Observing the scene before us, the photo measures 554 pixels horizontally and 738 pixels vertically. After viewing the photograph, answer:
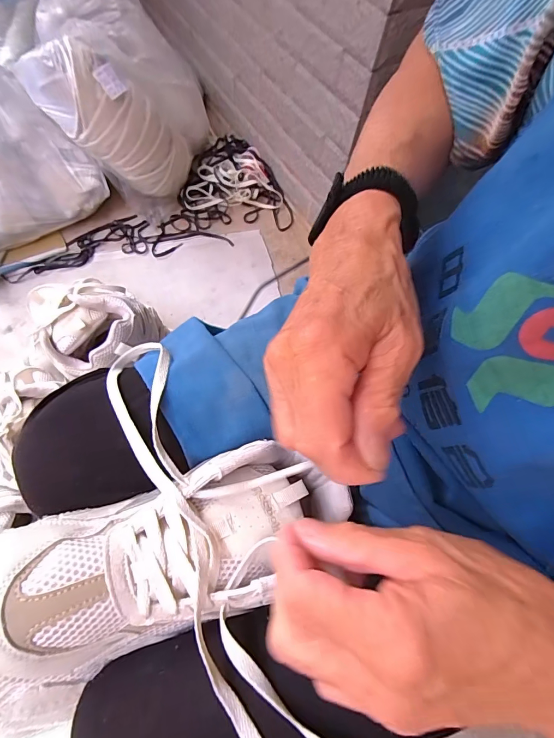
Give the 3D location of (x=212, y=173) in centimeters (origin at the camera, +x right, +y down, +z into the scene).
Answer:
(-17.6, -49.2, 99.3)

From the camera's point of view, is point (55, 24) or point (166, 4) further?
point (166, 4)

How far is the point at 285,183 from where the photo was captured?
954 mm

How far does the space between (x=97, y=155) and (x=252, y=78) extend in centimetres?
39.1

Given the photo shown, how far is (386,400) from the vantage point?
0.17 metres

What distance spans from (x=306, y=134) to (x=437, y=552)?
84.2 cm

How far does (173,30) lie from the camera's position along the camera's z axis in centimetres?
114.7

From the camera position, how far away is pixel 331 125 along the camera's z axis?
2.393 feet

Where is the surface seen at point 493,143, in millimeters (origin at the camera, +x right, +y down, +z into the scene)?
(129, -136, 253)

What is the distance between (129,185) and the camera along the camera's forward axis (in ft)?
2.81

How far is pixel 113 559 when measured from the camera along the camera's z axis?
0.19 m

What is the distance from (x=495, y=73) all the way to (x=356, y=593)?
0.29 m

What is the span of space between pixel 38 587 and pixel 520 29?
382mm

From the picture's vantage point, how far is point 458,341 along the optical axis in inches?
7.99

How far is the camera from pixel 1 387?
0.46 m

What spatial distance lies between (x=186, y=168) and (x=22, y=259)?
45.3 cm

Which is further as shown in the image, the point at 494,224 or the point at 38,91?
the point at 38,91

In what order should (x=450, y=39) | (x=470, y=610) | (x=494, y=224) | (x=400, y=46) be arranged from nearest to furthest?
1. (x=470, y=610)
2. (x=494, y=224)
3. (x=450, y=39)
4. (x=400, y=46)

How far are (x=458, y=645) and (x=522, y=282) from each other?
14.5cm

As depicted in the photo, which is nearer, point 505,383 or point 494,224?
point 505,383

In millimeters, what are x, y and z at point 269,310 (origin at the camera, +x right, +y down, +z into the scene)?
(-10, -50, 346)

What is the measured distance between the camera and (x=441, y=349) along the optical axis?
0.692 ft

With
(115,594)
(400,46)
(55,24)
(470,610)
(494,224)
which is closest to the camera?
(470,610)
